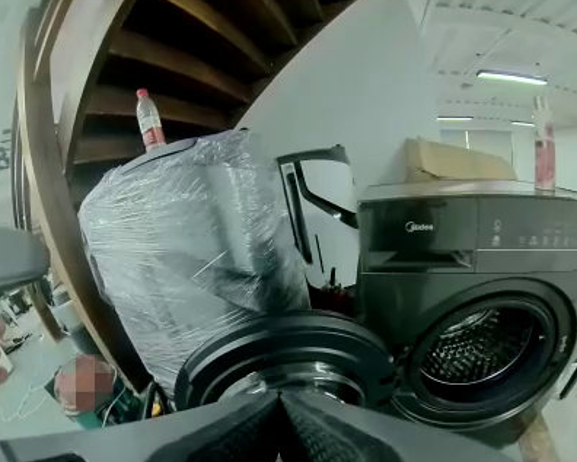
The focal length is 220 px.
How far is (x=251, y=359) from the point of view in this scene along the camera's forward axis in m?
0.322

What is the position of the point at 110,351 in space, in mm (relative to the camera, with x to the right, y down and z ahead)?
(-966, 594, 850)

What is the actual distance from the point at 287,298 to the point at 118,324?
1.004 meters

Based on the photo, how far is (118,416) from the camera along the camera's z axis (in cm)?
56.4

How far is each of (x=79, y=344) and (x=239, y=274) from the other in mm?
1342

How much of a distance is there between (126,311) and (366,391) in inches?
31.27

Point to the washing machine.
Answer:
(494, 290)

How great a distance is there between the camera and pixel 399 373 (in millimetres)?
423

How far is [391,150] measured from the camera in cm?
159.5

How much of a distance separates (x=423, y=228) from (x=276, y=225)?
0.423 metres

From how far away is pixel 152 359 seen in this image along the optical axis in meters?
0.657

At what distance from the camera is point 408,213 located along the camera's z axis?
36.2 centimetres

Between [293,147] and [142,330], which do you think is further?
[293,147]

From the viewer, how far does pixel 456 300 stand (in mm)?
347

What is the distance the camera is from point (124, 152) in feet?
3.686

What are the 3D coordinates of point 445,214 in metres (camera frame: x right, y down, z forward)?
(0.261, -0.038, 0.336)

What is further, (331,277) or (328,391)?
(331,277)

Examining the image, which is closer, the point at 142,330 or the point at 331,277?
the point at 142,330
